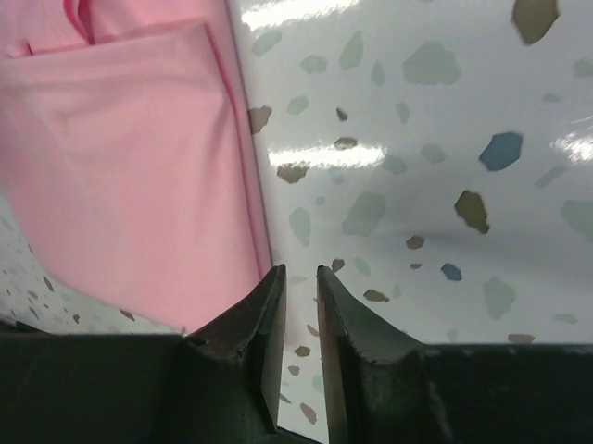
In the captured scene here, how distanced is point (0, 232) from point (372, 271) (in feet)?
1.363

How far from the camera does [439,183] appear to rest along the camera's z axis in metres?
0.146

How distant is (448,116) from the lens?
0.438 ft

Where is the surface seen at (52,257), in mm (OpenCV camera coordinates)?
(-240, 29, 344)

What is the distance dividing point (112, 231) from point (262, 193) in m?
0.153

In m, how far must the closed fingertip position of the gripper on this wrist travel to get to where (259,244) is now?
0.062

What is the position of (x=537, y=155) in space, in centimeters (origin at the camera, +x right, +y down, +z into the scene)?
(8.1, -2.5, 12.6)

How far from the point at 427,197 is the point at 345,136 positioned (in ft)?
0.142

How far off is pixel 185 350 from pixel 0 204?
0.431m

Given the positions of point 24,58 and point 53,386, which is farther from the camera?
point 24,58

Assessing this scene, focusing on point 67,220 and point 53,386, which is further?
point 67,220

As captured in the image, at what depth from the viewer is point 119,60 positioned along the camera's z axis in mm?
180

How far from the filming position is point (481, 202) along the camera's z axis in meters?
0.142

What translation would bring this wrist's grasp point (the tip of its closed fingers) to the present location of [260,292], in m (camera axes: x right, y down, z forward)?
(-0.011, 0.001, -0.043)

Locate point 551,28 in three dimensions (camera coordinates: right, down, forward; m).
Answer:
(0.075, -0.061, 0.109)

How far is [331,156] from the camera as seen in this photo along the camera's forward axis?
0.163m

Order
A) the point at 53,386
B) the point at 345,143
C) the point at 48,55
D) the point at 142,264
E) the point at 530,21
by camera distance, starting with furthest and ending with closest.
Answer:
the point at 142,264
the point at 48,55
the point at 345,143
the point at 530,21
the point at 53,386

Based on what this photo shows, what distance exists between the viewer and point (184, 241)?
0.233m

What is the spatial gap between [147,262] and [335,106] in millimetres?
189

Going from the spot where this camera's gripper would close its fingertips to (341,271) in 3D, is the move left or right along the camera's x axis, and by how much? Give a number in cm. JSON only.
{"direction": "right", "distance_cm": 2.1}

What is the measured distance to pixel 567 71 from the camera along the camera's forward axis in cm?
11.2

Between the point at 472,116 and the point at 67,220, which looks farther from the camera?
the point at 67,220

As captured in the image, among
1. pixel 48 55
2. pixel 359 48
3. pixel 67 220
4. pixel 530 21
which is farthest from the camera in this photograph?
pixel 67 220

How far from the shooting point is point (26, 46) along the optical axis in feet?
0.719

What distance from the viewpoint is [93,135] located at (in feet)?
0.755

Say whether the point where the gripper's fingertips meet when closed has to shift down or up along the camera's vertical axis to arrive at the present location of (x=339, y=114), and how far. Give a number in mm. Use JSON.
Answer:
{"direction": "up", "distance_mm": 66}

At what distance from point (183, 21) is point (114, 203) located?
0.147 metres
